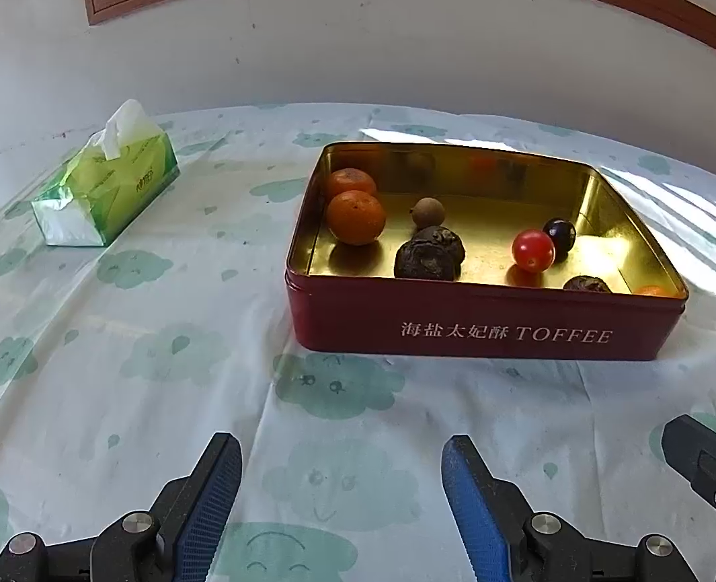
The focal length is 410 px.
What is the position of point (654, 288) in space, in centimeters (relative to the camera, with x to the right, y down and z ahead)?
(20.0, -0.7, 22.7)

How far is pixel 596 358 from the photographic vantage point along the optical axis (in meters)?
0.217

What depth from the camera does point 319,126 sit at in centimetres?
49.6

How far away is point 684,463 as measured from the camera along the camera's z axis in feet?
0.324

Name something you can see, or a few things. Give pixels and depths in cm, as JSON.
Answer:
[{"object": "tissue box", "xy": [106, 191], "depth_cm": 30.4}]

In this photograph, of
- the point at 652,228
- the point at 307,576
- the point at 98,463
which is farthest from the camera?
the point at 652,228

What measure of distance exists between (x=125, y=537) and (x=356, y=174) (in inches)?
11.60

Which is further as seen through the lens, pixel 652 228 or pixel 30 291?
pixel 652 228

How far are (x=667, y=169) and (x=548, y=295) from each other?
0.479 meters

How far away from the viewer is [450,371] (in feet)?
0.705

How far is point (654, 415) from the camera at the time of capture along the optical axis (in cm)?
18.5

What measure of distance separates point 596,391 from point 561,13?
0.620 meters

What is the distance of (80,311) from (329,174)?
0.721 ft

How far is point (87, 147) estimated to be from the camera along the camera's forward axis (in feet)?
1.047

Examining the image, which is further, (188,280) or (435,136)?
(435,136)

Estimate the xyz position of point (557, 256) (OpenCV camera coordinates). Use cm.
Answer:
(15.3, -2.9, 29.2)

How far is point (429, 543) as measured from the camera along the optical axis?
0.479 ft

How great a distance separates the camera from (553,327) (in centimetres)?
20.4
